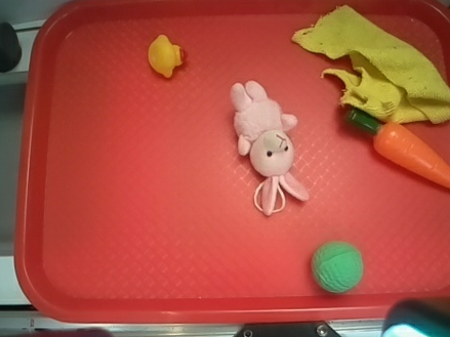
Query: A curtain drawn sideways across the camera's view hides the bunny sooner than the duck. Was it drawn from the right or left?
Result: Right.
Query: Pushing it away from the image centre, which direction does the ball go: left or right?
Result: Right.
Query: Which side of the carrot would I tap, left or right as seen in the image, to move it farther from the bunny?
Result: Left.
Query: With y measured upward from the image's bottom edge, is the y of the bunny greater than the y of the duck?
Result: No.
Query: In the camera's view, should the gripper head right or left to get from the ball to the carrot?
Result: Right.
